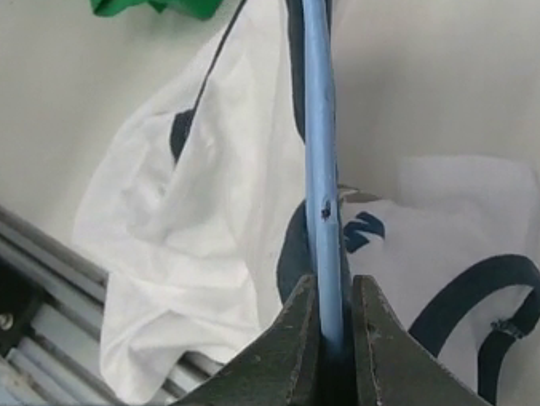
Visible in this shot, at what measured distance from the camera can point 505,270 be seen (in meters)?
0.31

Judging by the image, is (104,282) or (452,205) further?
(104,282)

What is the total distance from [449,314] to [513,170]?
12.4 cm

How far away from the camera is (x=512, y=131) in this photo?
0.38 meters

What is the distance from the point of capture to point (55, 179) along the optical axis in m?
0.60

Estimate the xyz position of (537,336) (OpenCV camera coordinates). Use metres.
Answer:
(0.148, 0.074, 0.331)

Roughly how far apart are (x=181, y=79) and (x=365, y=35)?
0.493 ft

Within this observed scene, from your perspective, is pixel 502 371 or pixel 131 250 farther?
pixel 131 250

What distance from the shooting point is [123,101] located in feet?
1.92

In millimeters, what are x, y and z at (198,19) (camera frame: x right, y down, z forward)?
(-62, -164, 572)

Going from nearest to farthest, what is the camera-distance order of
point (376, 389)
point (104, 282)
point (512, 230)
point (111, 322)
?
point (376, 389)
point (512, 230)
point (111, 322)
point (104, 282)

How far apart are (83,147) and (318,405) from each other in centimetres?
54.9

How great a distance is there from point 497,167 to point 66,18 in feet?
1.63

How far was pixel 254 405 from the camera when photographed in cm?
7.7

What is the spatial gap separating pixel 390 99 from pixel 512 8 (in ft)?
0.34

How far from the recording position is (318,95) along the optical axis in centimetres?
11.0

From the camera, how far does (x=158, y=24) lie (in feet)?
1.97

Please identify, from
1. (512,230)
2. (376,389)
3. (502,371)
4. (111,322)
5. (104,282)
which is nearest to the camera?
(376,389)

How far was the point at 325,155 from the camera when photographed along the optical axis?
0.11 metres

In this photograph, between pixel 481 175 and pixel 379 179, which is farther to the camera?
pixel 379 179

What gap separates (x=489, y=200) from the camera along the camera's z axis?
37.2 cm

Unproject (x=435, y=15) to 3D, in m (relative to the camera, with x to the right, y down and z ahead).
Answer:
(0.120, -0.136, 0.442)
